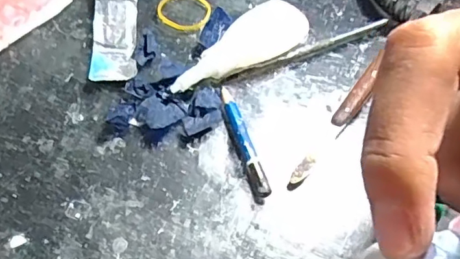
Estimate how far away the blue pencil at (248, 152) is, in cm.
25.9
